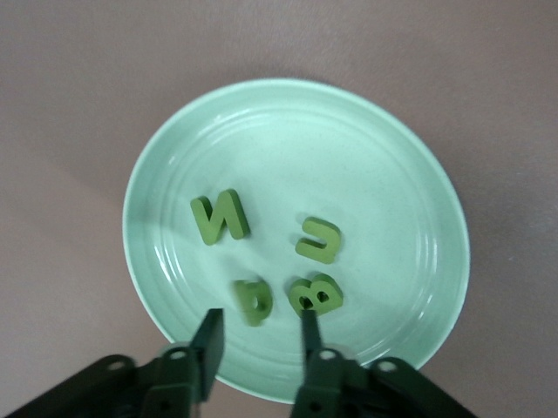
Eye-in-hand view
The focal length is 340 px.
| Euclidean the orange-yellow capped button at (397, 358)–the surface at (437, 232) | no orange-yellow capped button in this image |
